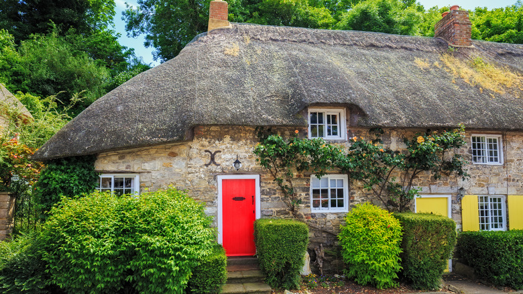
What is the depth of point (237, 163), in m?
7.68
